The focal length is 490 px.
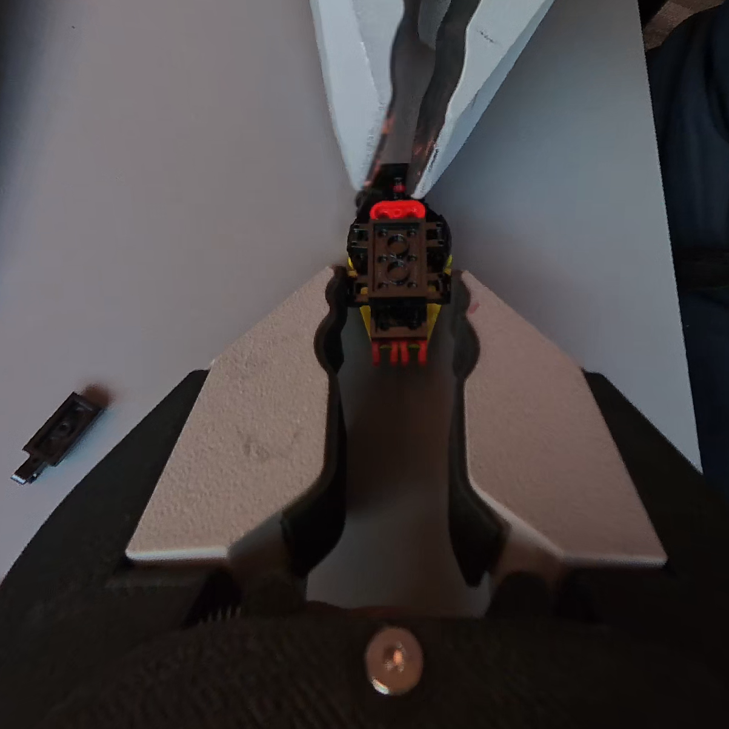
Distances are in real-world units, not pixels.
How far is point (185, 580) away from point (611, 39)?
0.887 ft

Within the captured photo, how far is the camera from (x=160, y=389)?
0.448 feet

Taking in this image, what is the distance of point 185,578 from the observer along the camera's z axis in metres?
0.07

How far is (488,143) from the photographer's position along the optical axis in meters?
0.18

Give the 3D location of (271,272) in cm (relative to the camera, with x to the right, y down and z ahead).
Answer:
(-2.8, -2.9, 15.0)

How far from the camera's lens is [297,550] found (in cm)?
7.4

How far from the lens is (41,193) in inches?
5.37

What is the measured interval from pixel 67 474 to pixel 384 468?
0.266 feet

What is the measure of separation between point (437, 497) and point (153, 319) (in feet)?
0.32

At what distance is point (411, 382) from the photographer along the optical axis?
155 mm

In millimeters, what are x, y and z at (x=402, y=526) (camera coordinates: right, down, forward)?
(12, 46, 147)

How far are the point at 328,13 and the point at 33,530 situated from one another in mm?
140

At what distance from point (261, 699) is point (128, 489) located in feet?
0.12

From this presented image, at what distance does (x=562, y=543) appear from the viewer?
0.07 metres

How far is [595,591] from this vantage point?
6.0 centimetres

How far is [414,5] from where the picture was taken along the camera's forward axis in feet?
0.59

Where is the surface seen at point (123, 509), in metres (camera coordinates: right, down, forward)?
(-0.033, 0.020, 0.074)
